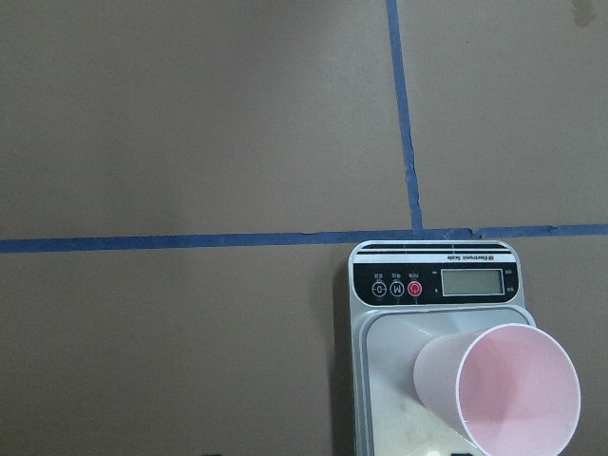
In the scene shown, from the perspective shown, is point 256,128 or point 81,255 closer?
point 81,255

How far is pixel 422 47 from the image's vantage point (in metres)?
0.416

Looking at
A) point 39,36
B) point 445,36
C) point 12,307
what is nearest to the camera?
point 12,307

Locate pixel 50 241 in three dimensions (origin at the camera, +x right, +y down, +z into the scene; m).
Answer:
(-0.192, 0.008, 0.333)

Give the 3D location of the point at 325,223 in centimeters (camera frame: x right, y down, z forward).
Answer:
(1.7, -0.6, 37.0)

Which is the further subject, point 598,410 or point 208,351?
point 598,410

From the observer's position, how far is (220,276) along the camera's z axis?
13.73 inches

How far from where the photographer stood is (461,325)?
337mm

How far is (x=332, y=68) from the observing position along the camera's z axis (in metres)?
0.397

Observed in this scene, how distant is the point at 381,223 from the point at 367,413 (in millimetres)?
152

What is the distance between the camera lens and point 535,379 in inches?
11.00

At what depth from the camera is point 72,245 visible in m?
0.336

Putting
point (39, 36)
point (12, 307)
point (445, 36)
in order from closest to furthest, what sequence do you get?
point (12, 307) → point (39, 36) → point (445, 36)

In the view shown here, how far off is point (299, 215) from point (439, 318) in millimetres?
137

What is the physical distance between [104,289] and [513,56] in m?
0.427

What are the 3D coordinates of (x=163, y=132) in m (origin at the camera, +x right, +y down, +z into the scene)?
(-0.115, -0.081, 0.362)

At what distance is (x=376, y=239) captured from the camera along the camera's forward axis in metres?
0.374

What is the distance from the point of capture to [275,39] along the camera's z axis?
0.393 m

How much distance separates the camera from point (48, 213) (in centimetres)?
33.7

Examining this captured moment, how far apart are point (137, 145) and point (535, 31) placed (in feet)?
1.305

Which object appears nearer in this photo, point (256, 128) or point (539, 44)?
point (256, 128)

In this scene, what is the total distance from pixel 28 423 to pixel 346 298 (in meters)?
0.247

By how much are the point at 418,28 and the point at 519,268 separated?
240mm
